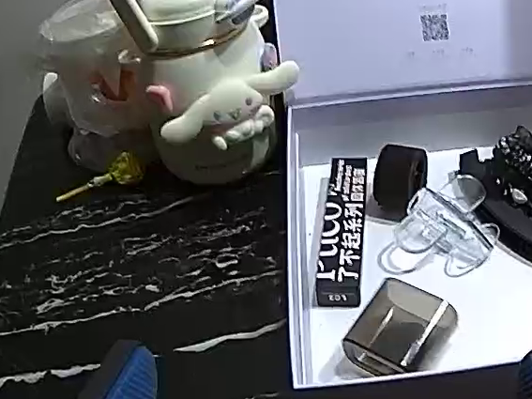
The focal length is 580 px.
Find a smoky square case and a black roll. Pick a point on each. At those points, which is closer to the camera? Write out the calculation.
Smoky square case: pixel (397, 329), depth ≈ 28.5 cm
Black roll: pixel (402, 176), depth ≈ 36.3 cm
Compare the depths: 28.5 < 36.3
Closer: smoky square case
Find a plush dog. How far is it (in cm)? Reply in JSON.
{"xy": [225, 109], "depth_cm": 36.4}
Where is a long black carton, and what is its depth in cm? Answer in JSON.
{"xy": [341, 233], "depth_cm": 35.3}
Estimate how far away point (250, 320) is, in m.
0.340
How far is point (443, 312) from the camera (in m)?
0.288
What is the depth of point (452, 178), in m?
0.408
